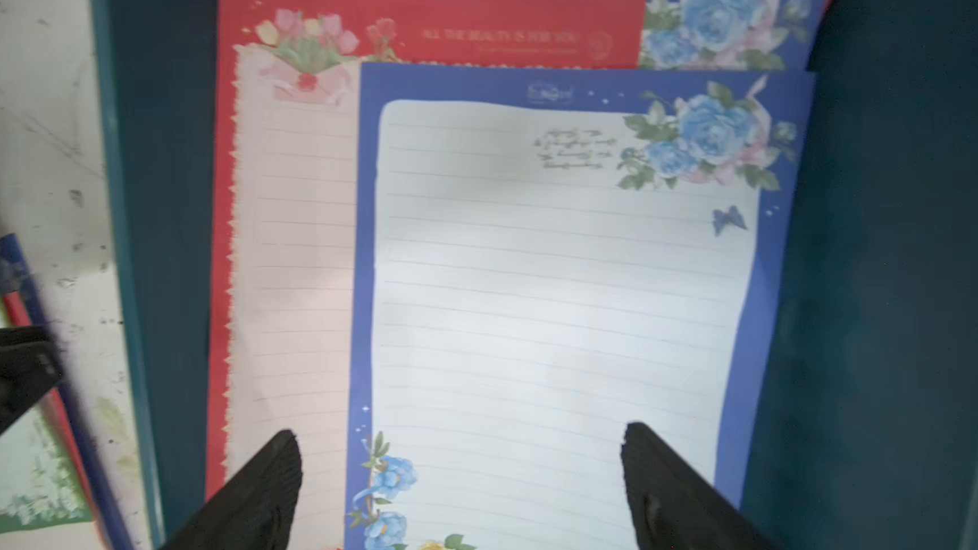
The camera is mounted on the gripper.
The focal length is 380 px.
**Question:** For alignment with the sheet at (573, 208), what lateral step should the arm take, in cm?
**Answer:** 4.6 centimeters right

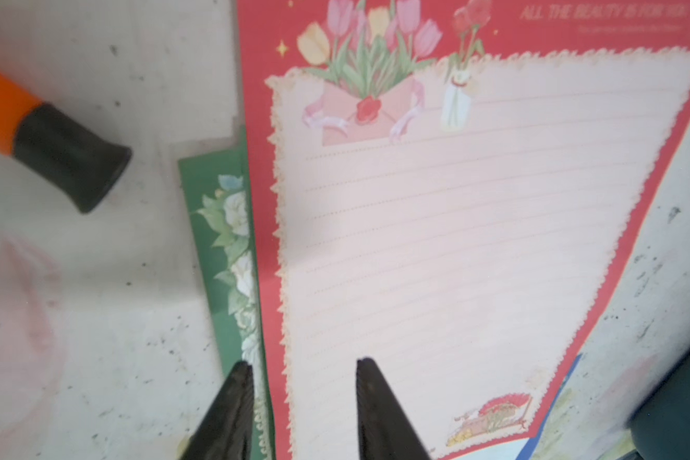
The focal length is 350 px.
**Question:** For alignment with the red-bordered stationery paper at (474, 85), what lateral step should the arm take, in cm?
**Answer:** 5.0 centimeters right

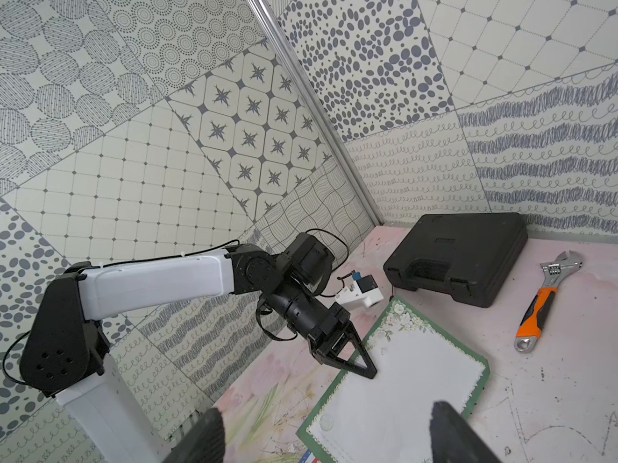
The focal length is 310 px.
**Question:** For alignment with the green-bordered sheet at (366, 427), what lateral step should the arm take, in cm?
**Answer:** 6.0 centimeters right

